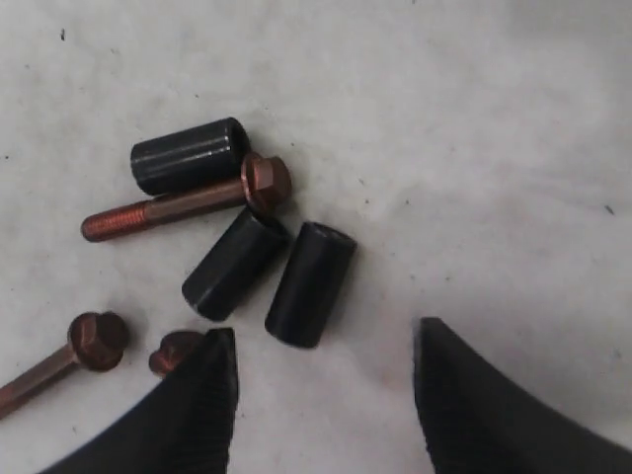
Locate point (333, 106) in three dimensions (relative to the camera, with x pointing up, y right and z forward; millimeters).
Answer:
(33, 4, 146)

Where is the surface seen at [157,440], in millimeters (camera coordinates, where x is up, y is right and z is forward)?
(-34, -25, 75)

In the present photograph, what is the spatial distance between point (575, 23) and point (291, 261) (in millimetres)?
101

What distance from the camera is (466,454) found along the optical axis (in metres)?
0.087

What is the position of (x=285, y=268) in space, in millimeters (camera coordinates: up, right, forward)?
(-15, -10, 142)

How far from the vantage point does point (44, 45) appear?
0.530ft

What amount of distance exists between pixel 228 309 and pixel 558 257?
9.5cm

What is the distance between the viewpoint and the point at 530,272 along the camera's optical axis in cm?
13.6

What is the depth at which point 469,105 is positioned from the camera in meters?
0.138

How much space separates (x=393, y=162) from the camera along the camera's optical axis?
0.143 meters

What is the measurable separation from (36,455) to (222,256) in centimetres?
10.4

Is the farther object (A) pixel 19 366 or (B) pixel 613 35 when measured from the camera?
(A) pixel 19 366

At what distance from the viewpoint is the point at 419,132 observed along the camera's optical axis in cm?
14.1

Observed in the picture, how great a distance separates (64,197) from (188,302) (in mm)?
60

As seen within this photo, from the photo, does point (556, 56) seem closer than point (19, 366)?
Yes

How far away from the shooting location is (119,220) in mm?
152

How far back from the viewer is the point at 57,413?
16.6 cm

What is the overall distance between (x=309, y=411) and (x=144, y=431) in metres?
0.080

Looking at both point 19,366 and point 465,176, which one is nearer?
point 465,176

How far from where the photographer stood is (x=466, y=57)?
0.138 metres
